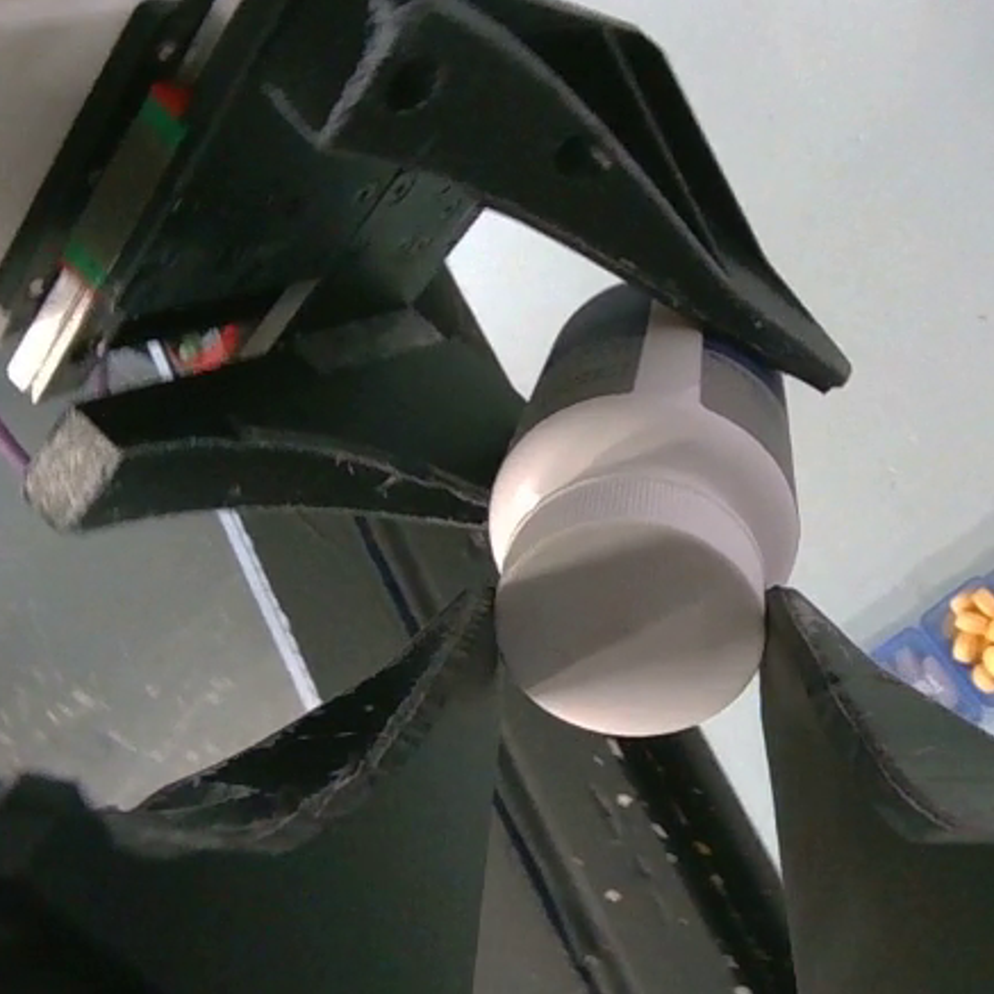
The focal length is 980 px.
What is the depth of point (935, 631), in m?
0.333
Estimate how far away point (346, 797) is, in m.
0.074
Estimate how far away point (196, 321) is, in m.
0.153
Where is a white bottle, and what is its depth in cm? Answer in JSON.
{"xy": [647, 490], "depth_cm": 13.4}
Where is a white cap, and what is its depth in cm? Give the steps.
Position in the image: (633, 562)
Edge pixels: (497, 605), (763, 605)
Span in the image = 763 - 497 = 266 px
Real span ≈ 3.6 cm
Depth = focal length * real span / span in the image = 980 * 3.6 / 266 = 13.3 cm
